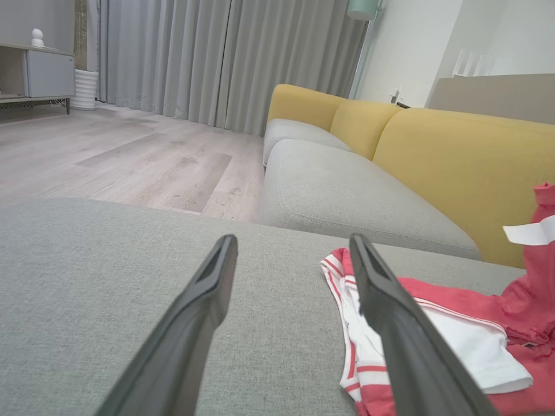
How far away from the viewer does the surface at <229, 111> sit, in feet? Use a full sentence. The camera depth at the surface at <229, 111> is 11.6 ft.
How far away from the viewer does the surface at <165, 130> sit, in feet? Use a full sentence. The camera depth at the surface at <165, 130> is 8.9 ft.
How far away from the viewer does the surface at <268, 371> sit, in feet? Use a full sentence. The camera depth at the surface at <268, 371> is 0.7 ft.
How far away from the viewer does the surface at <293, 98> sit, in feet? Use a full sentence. The camera depth at the surface at <293, 98> is 9.0 ft.
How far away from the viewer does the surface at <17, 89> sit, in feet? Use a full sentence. The camera depth at the surface at <17, 89> is 6.6 ft.
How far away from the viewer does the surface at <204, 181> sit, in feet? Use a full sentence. The camera depth at the surface at <204, 181> is 5.5 ft.
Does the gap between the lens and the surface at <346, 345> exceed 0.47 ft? yes
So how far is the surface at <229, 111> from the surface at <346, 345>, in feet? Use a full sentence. A straight line from the surface at <229, 111> to the surface at <346, 345> would be 11.9 ft long.
